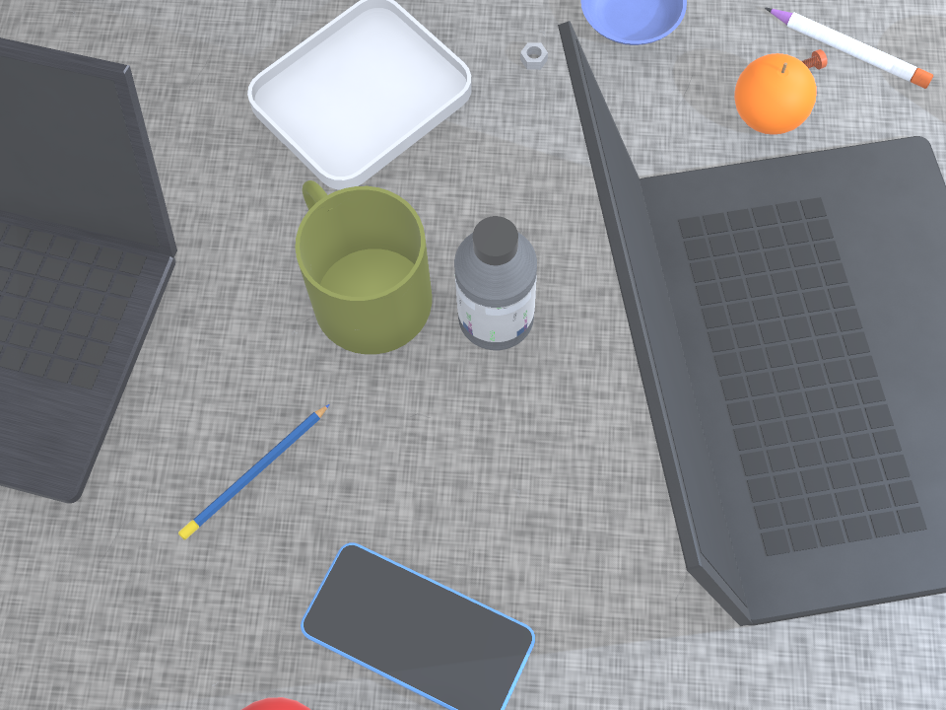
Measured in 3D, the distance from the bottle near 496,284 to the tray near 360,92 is 26.3 cm.
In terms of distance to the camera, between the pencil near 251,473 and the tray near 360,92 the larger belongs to the tray.
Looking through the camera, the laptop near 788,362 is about 88.4 cm away.
